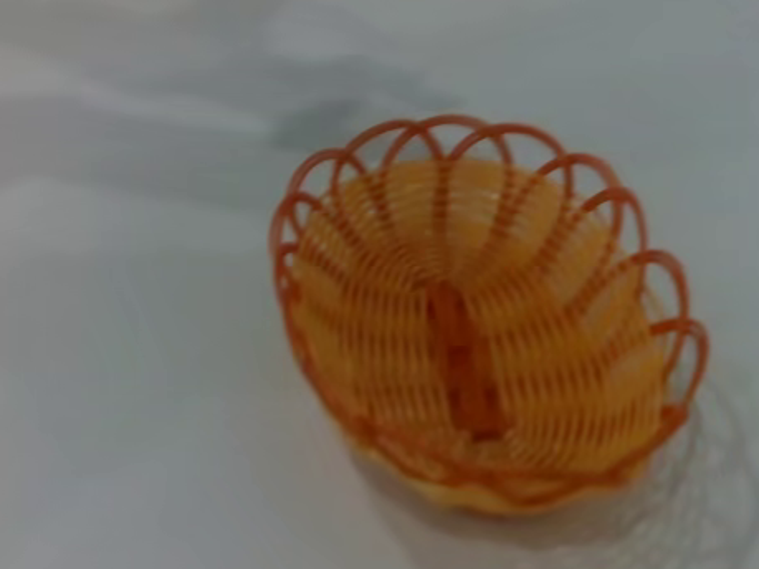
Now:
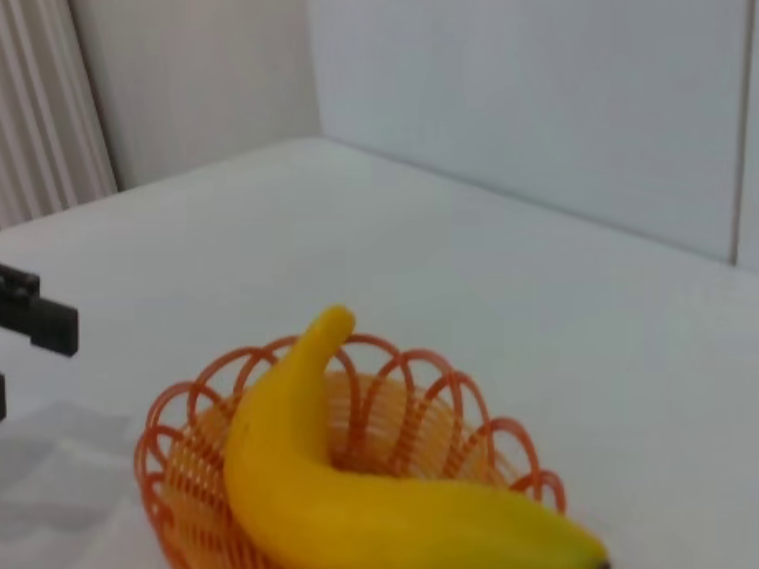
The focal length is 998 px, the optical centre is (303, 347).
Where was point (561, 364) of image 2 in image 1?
[738, 187]
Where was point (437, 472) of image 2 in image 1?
[574, 291]
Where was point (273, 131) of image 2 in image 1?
out of view
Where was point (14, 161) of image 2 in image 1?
out of view
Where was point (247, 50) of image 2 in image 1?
out of view
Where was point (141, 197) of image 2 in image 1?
out of view
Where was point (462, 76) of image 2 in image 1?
out of view
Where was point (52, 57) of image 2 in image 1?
out of view
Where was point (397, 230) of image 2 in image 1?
out of view
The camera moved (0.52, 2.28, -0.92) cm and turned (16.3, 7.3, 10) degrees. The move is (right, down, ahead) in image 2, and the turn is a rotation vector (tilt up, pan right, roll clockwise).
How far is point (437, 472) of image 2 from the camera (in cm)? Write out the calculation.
Match in image 1: (574, 291)
Lens distortion: small
With the camera's turn undone = (574, 291) rotated by (-16.3, -7.3, -10) degrees = (456, 540)
Parallax in y = 540 − 472 = 68 px
Pixels from centre = 540 − 347 = 193 px
Depth = (focal length × move down − pixels from centre × move ahead) / parallax = (998 × 2.28 − 193 × (-0.92)) / 68 = (2275.44 − (-177.56)) / 68 = 2453 / 68 = 36.1 cm
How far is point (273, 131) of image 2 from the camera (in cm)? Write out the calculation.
Match in image 1: out of view, so can't triangulate
Estimated depth ≈ 105.7 cm
